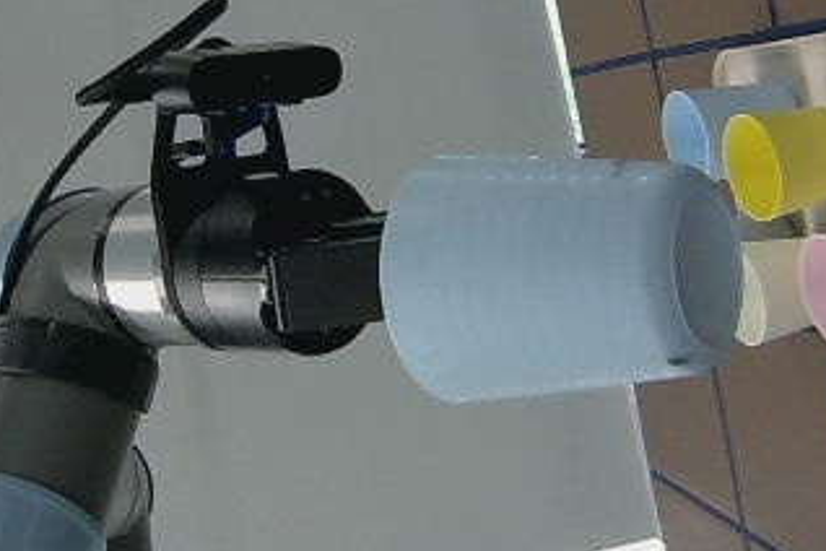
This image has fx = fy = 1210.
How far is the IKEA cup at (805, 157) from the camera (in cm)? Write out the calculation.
Real size ≈ 6.4 cm
Opposite edges: (799, 110), (811, 203)
Size in the image = √((811 − 799)² + (203 − 110)²) = 94 px
Depth = focal length × real size ÷ size in the image = 1210 × 6.4 ÷ 94 = 82.4 cm
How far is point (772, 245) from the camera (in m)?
0.878
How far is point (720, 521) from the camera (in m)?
1.247
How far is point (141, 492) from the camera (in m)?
0.646
